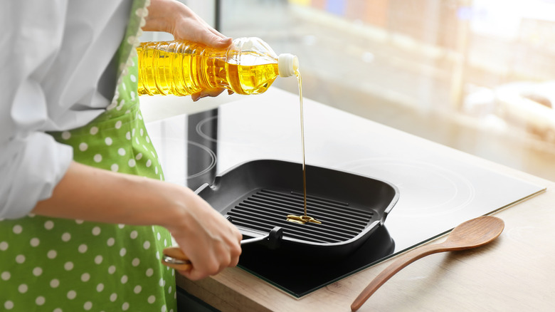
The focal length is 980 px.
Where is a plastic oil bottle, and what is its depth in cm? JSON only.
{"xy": [210, 67], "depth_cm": 134.9}
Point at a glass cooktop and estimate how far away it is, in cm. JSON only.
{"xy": [337, 150], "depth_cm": 164.5}
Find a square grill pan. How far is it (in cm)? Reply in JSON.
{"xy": [284, 196], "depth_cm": 141.7}
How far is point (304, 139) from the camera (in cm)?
169.1
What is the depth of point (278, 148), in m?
1.641
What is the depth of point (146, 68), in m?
1.400
